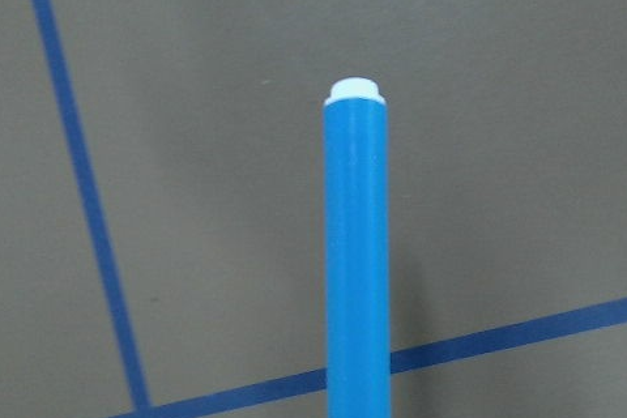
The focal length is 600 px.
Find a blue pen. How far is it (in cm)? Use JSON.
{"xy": [354, 107], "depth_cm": 14.4}
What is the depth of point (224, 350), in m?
0.28
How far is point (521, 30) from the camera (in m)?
0.26
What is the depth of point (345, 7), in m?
0.27
